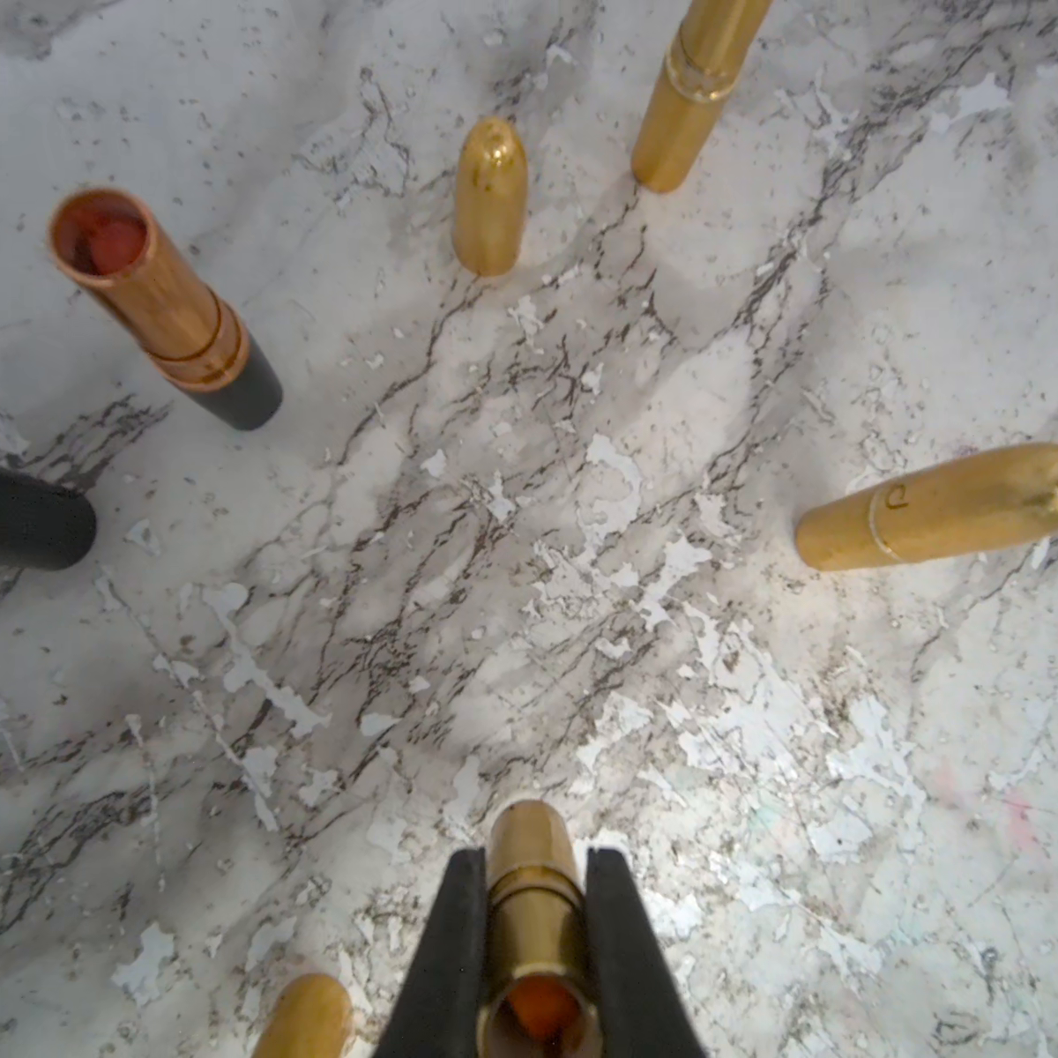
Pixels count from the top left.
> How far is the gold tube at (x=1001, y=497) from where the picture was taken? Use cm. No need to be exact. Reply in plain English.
The camera is 11 centimetres from the gold tube at (x=1001, y=497).
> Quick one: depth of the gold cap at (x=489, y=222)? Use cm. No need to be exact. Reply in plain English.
Estimated at 15 centimetres.
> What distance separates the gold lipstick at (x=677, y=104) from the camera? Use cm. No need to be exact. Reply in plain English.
Approximately 15 centimetres.
